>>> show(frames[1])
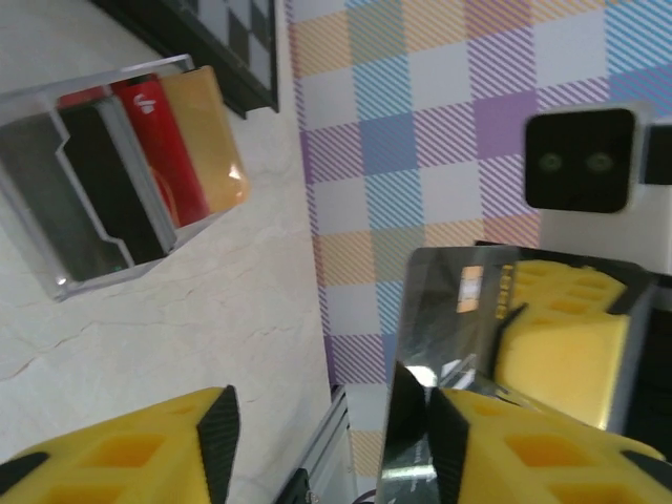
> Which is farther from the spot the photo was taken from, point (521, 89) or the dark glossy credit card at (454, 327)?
point (521, 89)
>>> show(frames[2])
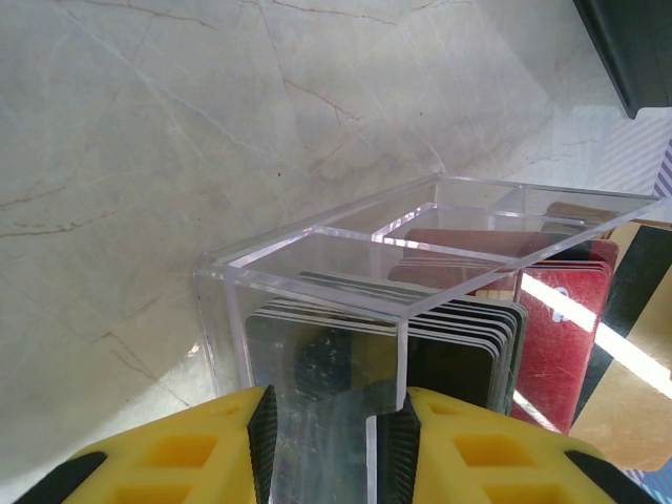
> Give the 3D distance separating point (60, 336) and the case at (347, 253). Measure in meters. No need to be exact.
approximately 0.06 metres
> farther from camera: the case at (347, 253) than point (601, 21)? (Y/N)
N
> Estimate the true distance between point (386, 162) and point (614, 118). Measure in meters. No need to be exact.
approximately 0.23 metres
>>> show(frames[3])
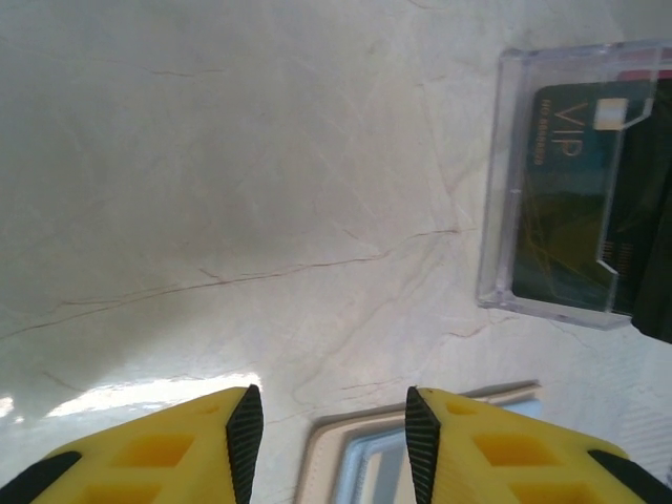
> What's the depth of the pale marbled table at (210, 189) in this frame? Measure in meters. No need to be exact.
approximately 0.11 metres
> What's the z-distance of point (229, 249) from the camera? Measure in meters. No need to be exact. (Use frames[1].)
approximately 0.40 metres
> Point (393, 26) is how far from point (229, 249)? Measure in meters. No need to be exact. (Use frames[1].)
approximately 0.46 metres
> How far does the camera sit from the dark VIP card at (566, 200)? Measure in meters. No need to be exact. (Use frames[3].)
approximately 0.16 metres
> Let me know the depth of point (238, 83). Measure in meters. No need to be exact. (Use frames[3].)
approximately 0.11 metres
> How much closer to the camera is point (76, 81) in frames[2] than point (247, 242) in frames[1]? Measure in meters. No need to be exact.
0.37 metres
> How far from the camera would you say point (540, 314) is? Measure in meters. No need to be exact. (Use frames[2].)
approximately 0.10 metres
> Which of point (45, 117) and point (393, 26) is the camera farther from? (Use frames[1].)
point (393, 26)
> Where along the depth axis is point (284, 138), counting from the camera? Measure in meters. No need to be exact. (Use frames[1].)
approximately 0.56 metres
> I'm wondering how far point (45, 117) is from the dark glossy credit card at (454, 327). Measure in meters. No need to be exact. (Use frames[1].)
approximately 0.21 metres
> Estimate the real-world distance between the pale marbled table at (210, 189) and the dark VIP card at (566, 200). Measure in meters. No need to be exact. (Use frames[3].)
approximately 0.14 metres
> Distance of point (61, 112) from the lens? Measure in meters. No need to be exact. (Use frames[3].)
approximately 0.09 metres
